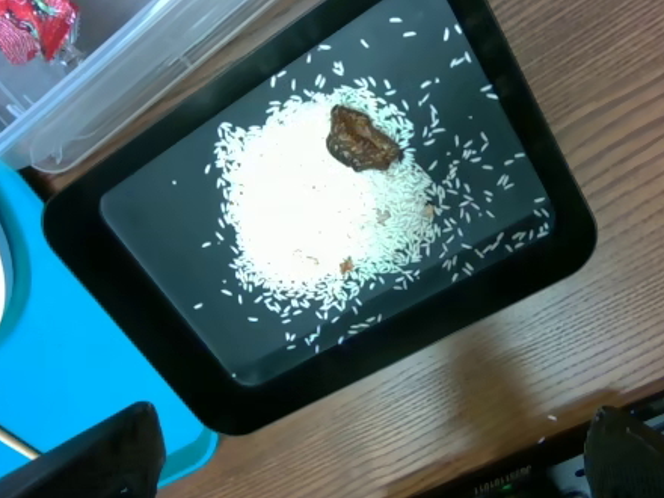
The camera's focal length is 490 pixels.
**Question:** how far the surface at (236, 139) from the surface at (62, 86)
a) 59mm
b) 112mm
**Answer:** b

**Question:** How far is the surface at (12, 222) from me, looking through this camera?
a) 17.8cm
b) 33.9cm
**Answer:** b

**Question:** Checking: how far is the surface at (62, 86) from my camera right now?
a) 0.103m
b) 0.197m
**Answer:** b

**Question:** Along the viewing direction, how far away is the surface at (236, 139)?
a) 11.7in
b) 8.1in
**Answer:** a

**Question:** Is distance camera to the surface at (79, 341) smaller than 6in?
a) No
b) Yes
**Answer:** a

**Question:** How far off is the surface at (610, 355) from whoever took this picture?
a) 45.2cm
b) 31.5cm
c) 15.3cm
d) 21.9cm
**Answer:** b

